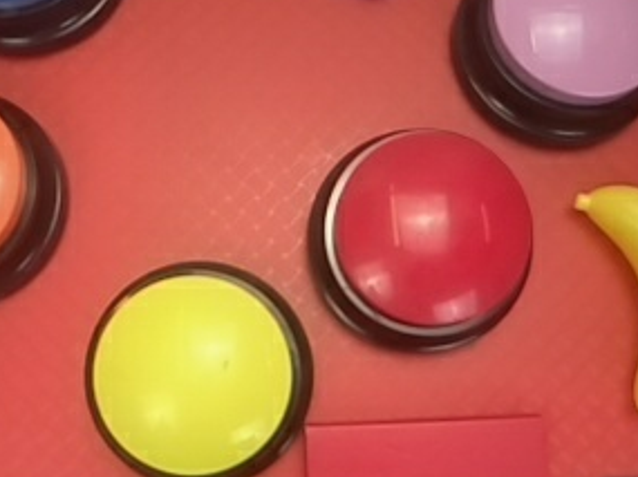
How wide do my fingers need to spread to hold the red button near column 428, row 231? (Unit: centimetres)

7.9 cm

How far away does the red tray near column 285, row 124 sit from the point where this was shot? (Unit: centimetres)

30.0 cm

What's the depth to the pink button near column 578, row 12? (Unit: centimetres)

27.0 cm

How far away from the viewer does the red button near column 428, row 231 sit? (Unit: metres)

0.265 m

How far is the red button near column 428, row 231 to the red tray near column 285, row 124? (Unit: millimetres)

79 mm

